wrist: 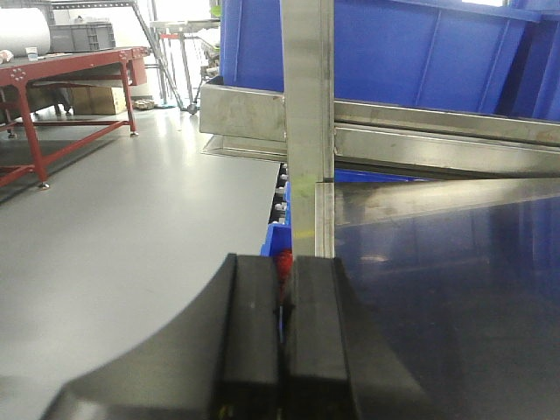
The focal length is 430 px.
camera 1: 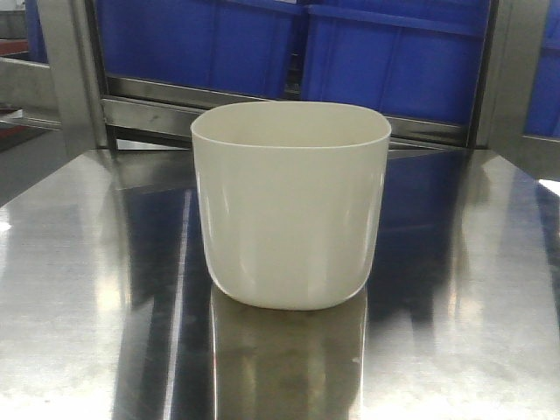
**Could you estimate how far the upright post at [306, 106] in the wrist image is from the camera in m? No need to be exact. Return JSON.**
{"estimate_m": 0.6}

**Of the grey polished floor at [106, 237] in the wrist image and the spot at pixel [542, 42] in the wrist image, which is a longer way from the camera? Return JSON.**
{"estimate": "grey polished floor at [106, 237] in the wrist image"}

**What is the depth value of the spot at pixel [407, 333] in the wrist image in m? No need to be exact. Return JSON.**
{"estimate_m": 0.3}

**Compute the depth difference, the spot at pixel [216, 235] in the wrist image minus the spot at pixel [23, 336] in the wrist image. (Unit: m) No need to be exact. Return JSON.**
{"estimate_m": 0.5}

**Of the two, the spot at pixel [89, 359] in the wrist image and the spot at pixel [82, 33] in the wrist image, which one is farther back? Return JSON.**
{"estimate": "spot at pixel [82, 33] in the wrist image"}

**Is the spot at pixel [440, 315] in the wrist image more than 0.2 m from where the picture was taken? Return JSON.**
{"estimate": true}

